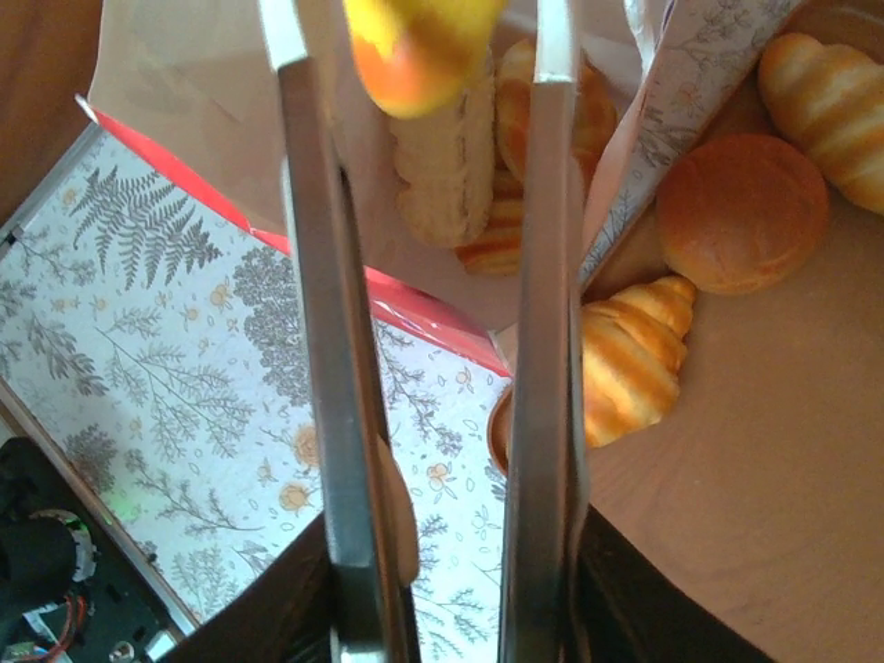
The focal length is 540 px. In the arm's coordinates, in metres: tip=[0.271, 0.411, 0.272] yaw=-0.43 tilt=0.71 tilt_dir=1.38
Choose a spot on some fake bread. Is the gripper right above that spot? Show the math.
Fake bread: at (629, 362)
Going straight down, the gripper lands at: (455, 516)
Gap right in the image ≈ 0.057 m
Gap up in the image ≈ 0.058 m
Image right, in the arm's axes = (cos(yaw), sin(yaw)) = (cos(-0.43), sin(-0.43)) = (0.909, -0.417)
Image up, in the arm's axes = (-sin(yaw), cos(yaw)) = (0.417, 0.909)
Move = gap right × image right + gap up × image up = 0.057 × (0.909, -0.417) + 0.058 × (0.417, 0.909) = (0.076, 0.029) m
Target = tip + move = (0.271, 0.411) + (0.076, 0.029) = (0.347, 0.440) m
Distance to move = √(0.076² + 0.029²) = 0.081 m
Lined up (within 0.02 m)? 0.081 ≥ 0.02, so no
